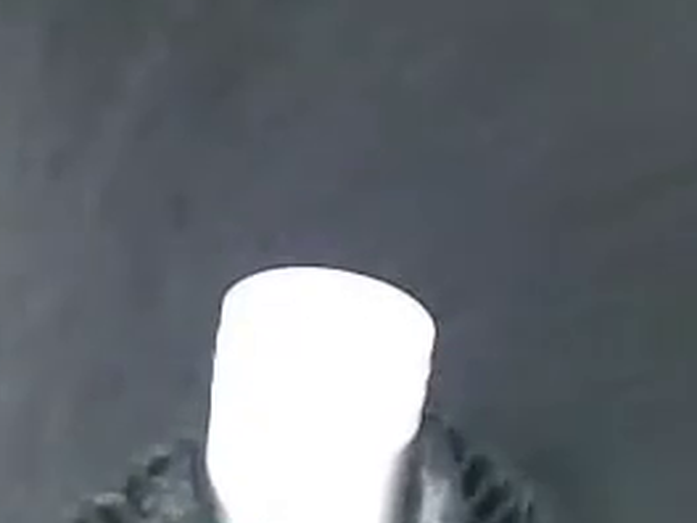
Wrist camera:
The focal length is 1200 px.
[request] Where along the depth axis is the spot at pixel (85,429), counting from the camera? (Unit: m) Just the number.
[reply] 0.188
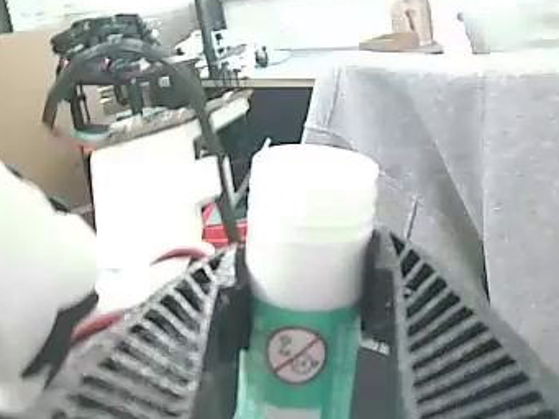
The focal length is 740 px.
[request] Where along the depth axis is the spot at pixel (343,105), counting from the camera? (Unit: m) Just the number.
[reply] 0.723
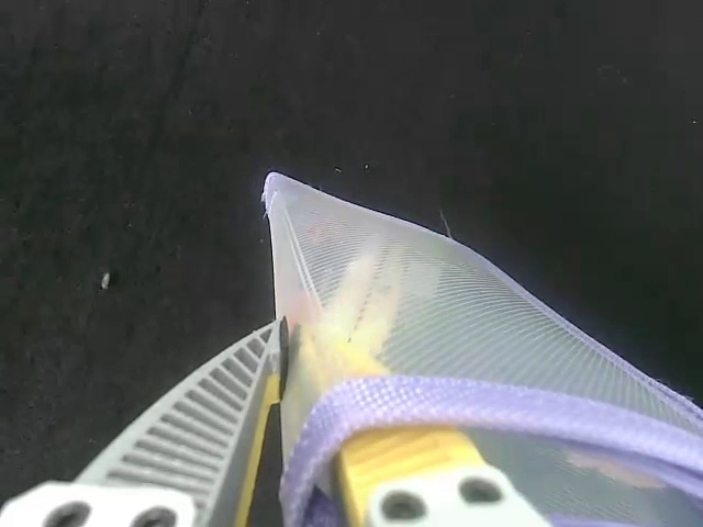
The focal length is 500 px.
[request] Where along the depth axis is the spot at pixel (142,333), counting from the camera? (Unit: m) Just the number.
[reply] 0.261
